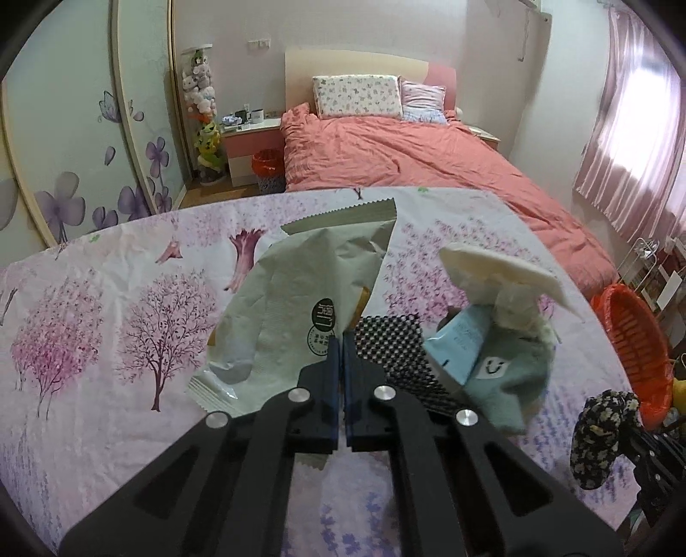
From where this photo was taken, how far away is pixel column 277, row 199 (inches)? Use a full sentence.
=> In camera coordinates, pixel column 277, row 199 has a depth of 13.9 in.
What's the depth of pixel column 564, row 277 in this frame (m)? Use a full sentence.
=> The distance between the lens and pixel column 564, row 277 is 0.278 m.
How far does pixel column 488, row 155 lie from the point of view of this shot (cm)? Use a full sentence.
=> Pixel column 488, row 155 appears at a camera distance of 138.6 cm.
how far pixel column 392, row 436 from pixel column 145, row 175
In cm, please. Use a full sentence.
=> The distance separating pixel column 392, row 436 and pixel column 145, row 175 is roughly 166.7 cm.
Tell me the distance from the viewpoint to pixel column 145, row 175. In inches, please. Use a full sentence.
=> Pixel column 145, row 175 lies at roughly 43.7 in from the camera.
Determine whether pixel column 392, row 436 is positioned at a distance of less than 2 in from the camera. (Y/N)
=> N
